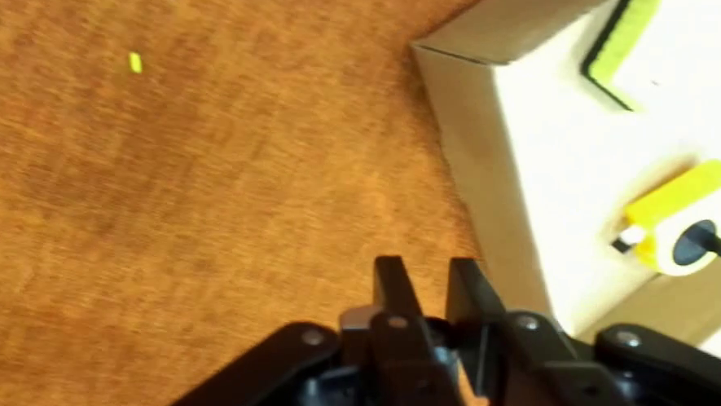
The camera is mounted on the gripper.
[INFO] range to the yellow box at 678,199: 13.5 inches.
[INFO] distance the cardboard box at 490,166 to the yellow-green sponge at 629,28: 4.0 inches.
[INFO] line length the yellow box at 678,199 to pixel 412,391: 11.8 inches.
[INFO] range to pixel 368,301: 11.7 inches.
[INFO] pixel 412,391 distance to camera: 3.8 inches.
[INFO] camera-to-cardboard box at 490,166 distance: 9.8 inches.
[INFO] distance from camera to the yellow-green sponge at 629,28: 11.2 inches.
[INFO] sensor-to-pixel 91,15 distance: 7.7 inches.
